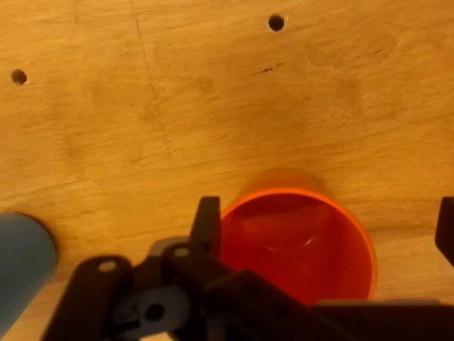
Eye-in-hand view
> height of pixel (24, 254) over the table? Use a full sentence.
Relative to the table, the height of pixel (24, 254) is 34 millimeters.
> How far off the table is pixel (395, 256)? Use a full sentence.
Pixel (395, 256) is 0 millimeters above the table.
